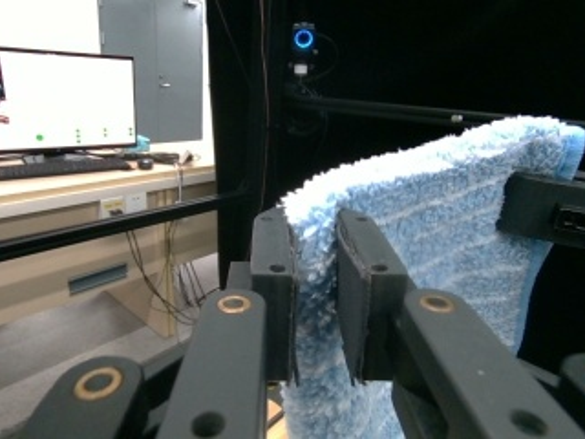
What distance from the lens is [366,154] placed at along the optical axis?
4.188ft

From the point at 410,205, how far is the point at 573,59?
100.9 centimetres

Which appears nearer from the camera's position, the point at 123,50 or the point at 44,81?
the point at 44,81

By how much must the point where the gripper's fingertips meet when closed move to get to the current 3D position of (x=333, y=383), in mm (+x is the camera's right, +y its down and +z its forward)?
(7, 31, -21)

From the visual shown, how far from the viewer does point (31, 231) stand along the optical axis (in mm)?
1140

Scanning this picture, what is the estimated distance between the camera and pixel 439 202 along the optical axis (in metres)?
0.138

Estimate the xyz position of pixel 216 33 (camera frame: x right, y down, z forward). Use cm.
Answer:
(-22.6, -55.0, 116.2)

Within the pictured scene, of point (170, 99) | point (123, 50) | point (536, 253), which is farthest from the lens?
point (170, 99)

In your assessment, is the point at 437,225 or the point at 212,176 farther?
the point at 212,176

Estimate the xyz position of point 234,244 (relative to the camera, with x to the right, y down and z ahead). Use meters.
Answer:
(-0.210, 0.089, 1.430)

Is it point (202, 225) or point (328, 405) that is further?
point (202, 225)

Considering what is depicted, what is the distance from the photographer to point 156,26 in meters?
4.109

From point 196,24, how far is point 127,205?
381.1 cm

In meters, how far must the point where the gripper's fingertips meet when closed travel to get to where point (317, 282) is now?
0.020

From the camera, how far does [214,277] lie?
79.67 inches

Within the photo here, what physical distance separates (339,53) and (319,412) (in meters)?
1.284

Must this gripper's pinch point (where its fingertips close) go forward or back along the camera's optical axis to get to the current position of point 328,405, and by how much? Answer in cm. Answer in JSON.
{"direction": "back", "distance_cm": 2.2}

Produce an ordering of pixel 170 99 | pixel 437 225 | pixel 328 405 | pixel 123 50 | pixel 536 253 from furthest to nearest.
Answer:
pixel 170 99 → pixel 123 50 → pixel 536 253 → pixel 437 225 → pixel 328 405

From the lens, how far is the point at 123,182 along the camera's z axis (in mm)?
1345

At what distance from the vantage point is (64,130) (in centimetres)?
145.1

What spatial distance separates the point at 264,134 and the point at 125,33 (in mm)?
3416

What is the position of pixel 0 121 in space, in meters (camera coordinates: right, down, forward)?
(-1.014, -0.341, 1.312)

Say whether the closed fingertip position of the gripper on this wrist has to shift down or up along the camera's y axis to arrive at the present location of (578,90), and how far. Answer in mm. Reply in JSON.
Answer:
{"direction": "up", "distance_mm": 288}

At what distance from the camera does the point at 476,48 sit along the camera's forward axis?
3.295 ft

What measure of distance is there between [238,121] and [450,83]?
64.1 cm

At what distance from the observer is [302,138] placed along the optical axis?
139.7cm

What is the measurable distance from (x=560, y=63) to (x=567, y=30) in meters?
0.066
